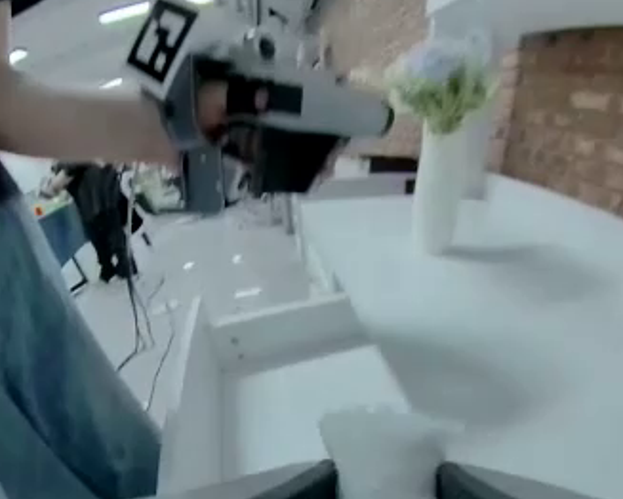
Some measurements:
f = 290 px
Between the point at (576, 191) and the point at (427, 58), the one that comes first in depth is the point at (427, 58).
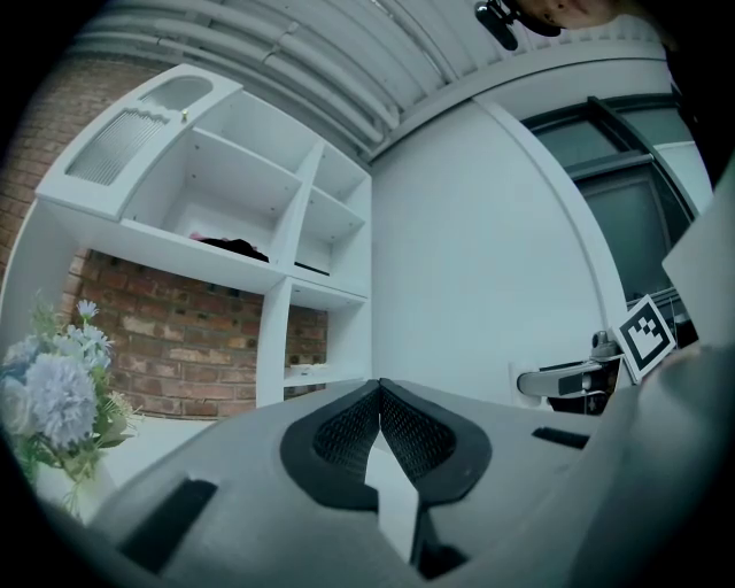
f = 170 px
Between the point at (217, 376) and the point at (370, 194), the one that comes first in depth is the point at (217, 376).
